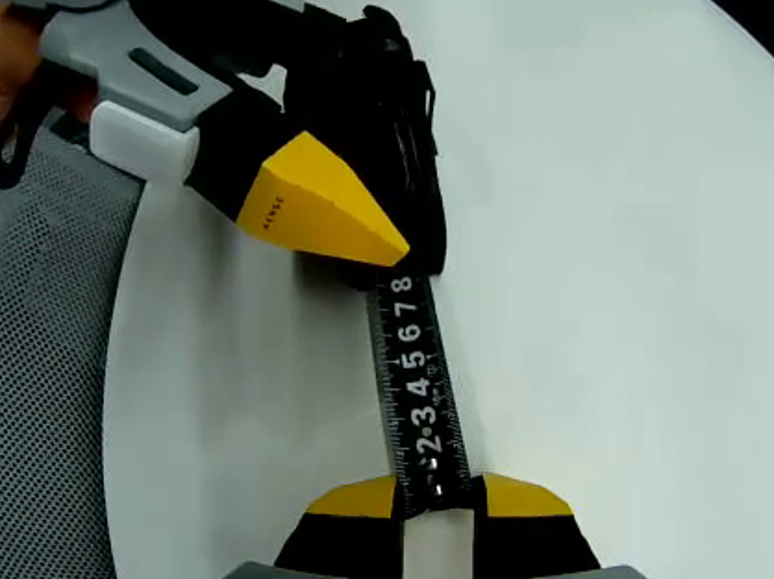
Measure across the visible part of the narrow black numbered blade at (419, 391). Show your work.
True span ≈ 2.3 cm
Opposite edges: (380, 399), (451, 385)
Span in the image = √((451 − 380)² + (399 − 385)²) = 72 px
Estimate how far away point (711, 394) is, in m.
0.127
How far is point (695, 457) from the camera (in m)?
0.118
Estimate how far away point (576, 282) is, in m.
0.155
